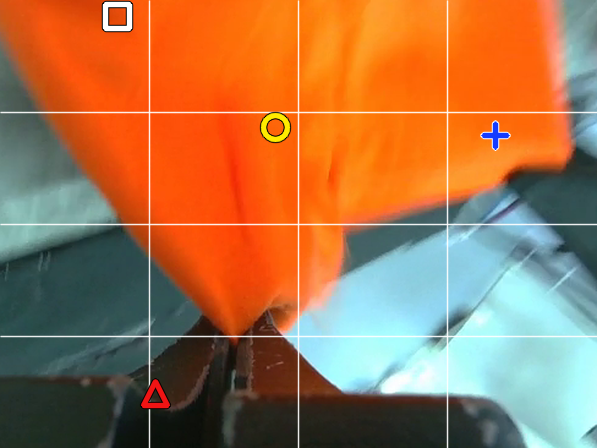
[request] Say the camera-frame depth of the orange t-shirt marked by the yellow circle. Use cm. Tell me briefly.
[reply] Approximately 17.3 centimeters.
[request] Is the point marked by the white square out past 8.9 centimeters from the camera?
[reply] Yep
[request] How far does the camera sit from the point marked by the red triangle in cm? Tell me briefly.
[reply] 6.7 centimeters or so.
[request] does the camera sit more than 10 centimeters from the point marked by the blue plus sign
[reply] Yep
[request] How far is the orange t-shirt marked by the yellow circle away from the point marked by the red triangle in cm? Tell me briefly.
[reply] Looks like 12.2 centimeters.
